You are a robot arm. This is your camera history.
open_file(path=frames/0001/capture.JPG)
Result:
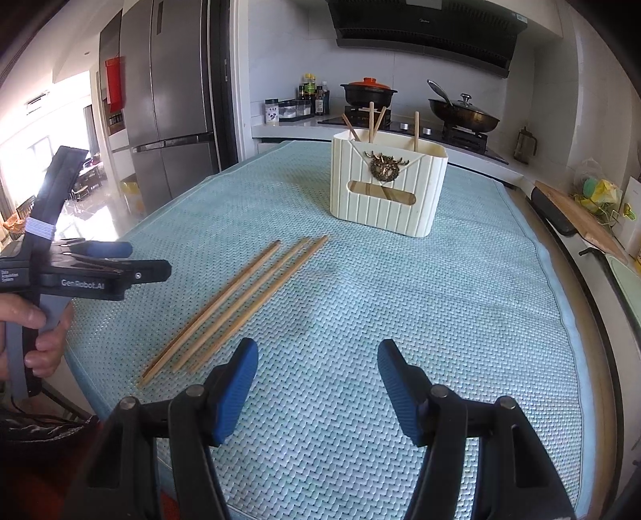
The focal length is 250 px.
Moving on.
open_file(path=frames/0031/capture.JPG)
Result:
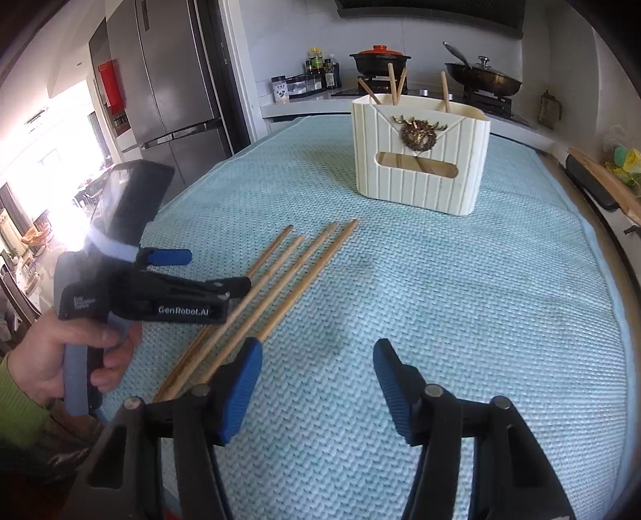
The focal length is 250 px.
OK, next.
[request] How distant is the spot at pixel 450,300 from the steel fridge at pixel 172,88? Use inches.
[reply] Somewhere around 50.1 inches.
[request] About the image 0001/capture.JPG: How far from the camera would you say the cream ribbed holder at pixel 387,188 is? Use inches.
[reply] Maybe 12.1 inches.
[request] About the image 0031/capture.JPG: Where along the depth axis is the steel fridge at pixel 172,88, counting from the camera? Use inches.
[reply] It's roughly 28.3 inches from the lens.
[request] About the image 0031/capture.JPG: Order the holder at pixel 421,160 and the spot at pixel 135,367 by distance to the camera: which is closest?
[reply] The spot at pixel 135,367 is closer to the camera.
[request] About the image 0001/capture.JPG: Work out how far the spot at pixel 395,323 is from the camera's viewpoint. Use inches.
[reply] 8.9 inches.
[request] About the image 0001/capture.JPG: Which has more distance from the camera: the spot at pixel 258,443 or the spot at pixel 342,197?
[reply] the spot at pixel 342,197
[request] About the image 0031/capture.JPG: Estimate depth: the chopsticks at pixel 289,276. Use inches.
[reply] Close to 8.8 inches.
